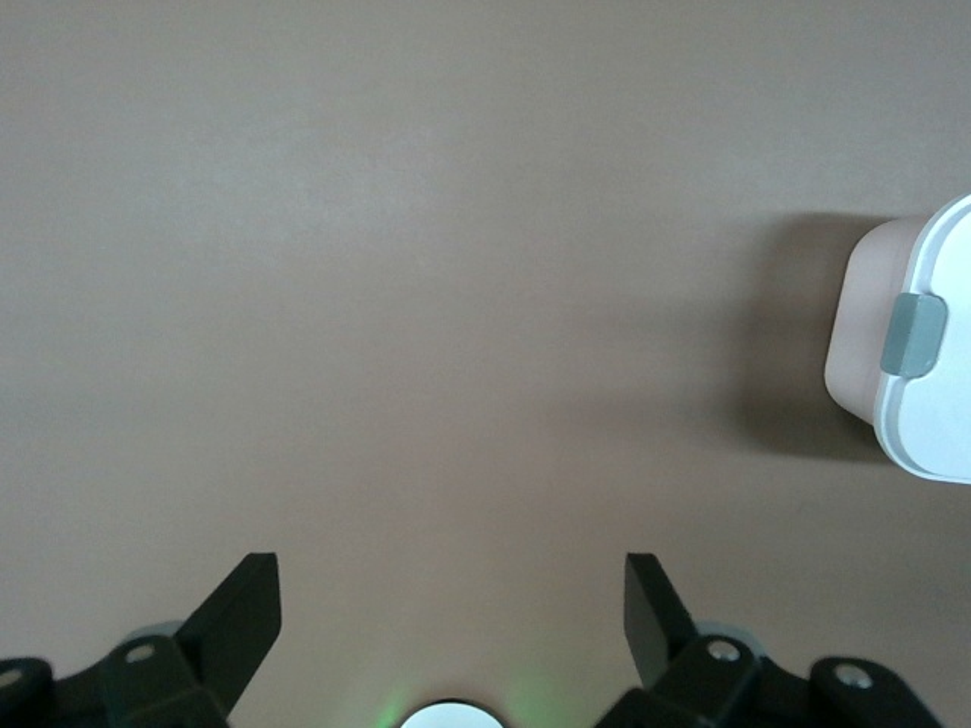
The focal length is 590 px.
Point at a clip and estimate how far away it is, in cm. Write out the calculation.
Position in the image: (914, 332)
Edge pixels: (904, 378), (925, 294)
Span in the image = sqrt((925 - 904)**2 + (378 - 294)**2) = 87 px
True span ~ 6.7 cm
Depth = focal length * true span / span in the image = 590 * 6.7 / 87 = 45.4 cm
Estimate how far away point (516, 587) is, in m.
0.686
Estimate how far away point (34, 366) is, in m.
0.656
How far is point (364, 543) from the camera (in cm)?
68.3
